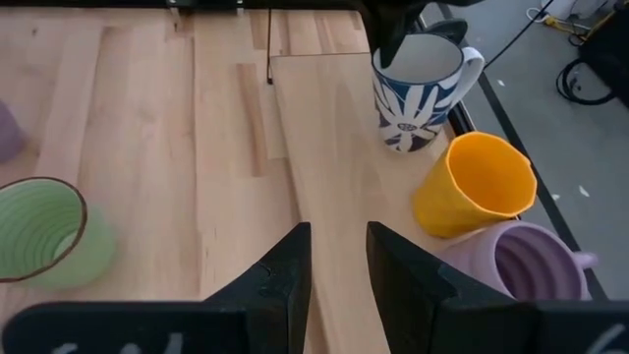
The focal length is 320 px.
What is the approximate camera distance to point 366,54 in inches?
19.20

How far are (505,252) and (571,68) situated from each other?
2.136 meters

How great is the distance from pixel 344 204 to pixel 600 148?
2.000 meters

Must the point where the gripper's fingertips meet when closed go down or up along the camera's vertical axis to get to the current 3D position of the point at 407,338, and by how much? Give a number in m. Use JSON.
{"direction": "down", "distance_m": 0.018}

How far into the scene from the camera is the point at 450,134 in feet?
1.620

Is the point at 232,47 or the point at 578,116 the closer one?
the point at 232,47

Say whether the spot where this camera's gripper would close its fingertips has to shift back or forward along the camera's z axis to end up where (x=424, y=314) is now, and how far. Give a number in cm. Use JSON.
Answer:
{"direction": "back", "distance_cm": 4.4}

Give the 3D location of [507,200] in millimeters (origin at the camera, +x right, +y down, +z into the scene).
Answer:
(195, 21, 317)

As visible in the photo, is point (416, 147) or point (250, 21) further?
point (250, 21)

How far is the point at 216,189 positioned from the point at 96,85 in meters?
0.239

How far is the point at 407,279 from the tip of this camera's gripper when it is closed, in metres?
0.039

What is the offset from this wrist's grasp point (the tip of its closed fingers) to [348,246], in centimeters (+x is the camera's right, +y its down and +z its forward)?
(2.9, 5.4, 23.7)

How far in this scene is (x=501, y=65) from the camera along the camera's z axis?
1891mm

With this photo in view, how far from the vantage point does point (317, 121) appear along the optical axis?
41.6cm

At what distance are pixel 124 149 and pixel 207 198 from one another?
129 millimetres

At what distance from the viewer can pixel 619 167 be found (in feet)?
5.372

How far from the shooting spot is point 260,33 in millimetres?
540

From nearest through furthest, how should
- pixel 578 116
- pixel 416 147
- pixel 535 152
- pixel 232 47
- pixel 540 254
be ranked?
pixel 540 254
pixel 416 147
pixel 232 47
pixel 535 152
pixel 578 116

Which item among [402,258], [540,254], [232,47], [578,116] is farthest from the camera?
[578,116]

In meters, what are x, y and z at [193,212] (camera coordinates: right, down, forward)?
(-0.142, 0.040, 0.384)

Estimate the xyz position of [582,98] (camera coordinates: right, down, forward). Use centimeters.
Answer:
(154.3, -46.0, 181.0)

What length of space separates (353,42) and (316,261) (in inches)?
15.80

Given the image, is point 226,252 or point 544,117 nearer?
point 226,252

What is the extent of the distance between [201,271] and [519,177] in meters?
0.344

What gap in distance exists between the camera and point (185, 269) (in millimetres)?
353

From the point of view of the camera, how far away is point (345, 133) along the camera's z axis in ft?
1.359

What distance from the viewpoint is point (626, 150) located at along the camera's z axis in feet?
5.571
